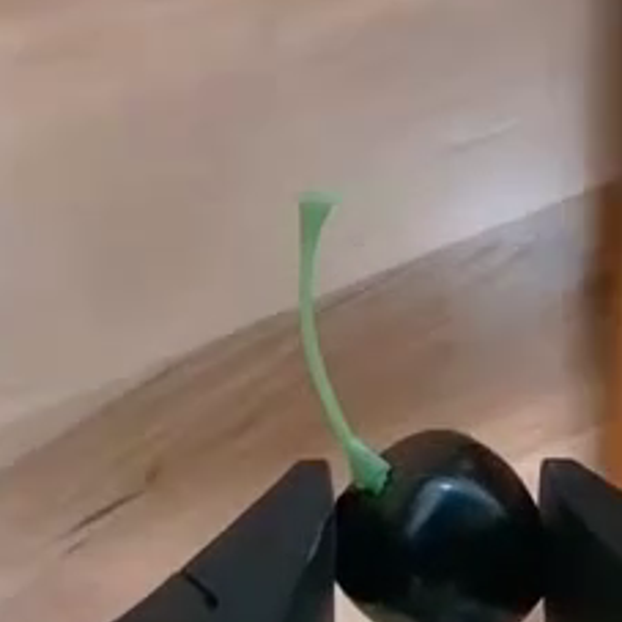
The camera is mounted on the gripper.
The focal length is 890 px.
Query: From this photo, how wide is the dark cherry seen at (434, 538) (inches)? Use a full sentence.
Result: The dark cherry seen at (434, 538) is roughly 0.9 inches across.
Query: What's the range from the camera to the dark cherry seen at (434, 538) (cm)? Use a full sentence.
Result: Relative to the camera, the dark cherry seen at (434, 538) sits at a depth of 9.7 centimeters.
